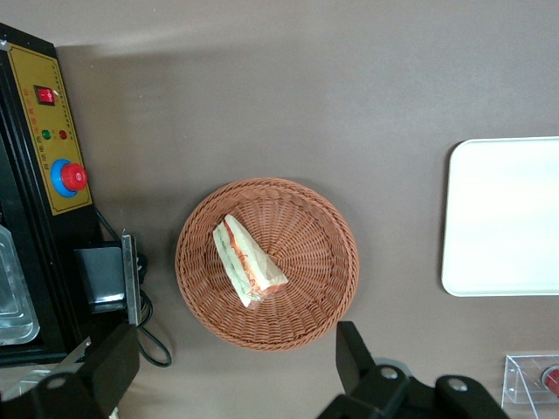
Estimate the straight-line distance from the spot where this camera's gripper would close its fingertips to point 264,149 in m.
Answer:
0.42

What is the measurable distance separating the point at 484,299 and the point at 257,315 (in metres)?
0.40

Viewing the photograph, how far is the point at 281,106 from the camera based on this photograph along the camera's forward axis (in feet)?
1.77

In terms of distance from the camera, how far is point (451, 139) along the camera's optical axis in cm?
53.6

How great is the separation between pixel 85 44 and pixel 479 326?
2.682ft

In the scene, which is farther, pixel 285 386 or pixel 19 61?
pixel 285 386

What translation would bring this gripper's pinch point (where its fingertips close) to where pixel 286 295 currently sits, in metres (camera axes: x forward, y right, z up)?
(0.429, 0.021, -0.090)

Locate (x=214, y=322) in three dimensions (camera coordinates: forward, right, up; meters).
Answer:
(0.573, -0.114, -0.184)

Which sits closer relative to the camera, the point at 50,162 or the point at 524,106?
the point at 50,162

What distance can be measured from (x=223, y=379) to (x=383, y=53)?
641 millimetres

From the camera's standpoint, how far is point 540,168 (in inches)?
21.12

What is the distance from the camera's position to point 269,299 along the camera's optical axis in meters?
0.59

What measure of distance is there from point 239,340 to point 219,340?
3.20 inches

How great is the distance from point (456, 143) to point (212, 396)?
641mm

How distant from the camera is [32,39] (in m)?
0.48

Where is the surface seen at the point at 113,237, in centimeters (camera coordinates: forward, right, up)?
(59.8, -29.9, -4.2)

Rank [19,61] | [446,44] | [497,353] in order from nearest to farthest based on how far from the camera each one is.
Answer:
[19,61]
[446,44]
[497,353]

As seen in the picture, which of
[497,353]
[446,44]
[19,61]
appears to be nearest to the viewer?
[19,61]

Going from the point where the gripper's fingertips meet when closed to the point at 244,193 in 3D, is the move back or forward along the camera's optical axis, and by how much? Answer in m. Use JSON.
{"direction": "forward", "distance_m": 0.365}

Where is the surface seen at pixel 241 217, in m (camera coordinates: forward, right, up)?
(0.563, -0.067, -0.006)

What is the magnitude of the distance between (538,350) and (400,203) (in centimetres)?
37.7

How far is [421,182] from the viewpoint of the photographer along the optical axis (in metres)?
0.55

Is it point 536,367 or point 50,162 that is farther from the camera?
point 536,367

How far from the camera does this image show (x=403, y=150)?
54.4 cm

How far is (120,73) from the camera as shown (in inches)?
21.21

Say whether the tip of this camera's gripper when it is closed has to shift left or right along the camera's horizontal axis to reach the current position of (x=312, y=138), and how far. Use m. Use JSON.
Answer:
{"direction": "right", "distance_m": 0.061}

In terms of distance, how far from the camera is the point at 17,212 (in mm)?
446
